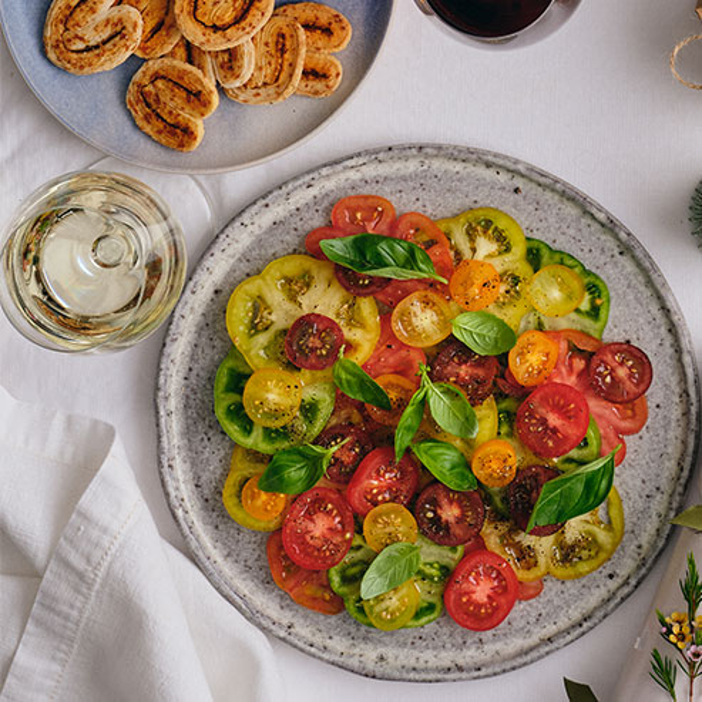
From this vantage point, how far off is the green leaf sprig at column 380, row 257?
69.5 centimetres

Tell me the distance between the camera and the sliced red tomato at column 480, row 591.
72.0 centimetres

Point column 71, row 425 and the green leaf sprig at column 380, row 257: distance?
19.6 centimetres

Estimate the real-world distance between the dark heirloom tomato slice at column 318, row 528 and the sliced green tomato at column 289, row 304.
12.1 centimetres

